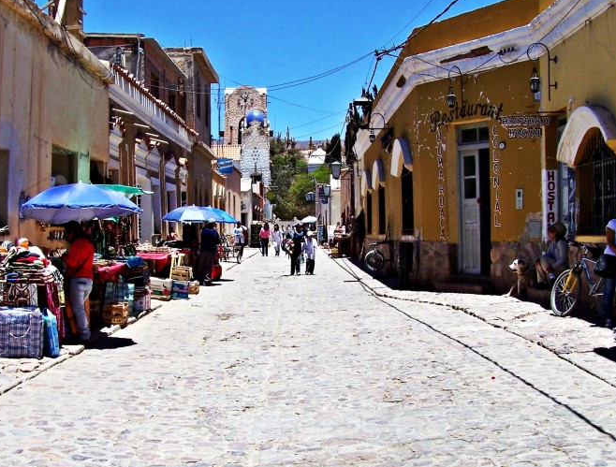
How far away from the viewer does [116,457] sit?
5.12m

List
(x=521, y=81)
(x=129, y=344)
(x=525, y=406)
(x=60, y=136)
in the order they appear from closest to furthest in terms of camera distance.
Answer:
(x=525, y=406)
(x=129, y=344)
(x=60, y=136)
(x=521, y=81)

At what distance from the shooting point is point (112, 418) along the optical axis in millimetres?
6157

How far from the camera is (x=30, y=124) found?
36.1 feet

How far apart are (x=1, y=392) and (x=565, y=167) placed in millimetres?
9597

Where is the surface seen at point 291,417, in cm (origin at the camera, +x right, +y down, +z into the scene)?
(-13, 148, 623)

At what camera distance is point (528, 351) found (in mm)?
9034

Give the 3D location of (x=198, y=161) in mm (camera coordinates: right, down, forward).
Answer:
(-4387, -2891, 31152)

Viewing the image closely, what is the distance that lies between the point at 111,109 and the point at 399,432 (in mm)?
12107

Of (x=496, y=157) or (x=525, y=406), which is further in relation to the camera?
(x=496, y=157)

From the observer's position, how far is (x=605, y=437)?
5429 millimetres

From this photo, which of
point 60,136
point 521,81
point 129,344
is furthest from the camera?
point 521,81

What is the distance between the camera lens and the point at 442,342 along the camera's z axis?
9.94m

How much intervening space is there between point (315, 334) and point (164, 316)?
3789mm

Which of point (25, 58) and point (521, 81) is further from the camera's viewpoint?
point (521, 81)

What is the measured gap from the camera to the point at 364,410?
6391 millimetres

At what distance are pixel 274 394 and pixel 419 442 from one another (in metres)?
2.02

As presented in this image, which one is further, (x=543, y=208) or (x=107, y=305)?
(x=543, y=208)

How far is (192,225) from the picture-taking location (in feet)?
77.3

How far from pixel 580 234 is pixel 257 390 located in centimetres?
663

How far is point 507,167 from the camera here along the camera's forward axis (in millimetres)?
15297

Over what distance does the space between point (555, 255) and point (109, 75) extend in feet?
29.1

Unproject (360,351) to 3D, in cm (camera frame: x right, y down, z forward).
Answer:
(64, 143, 944)
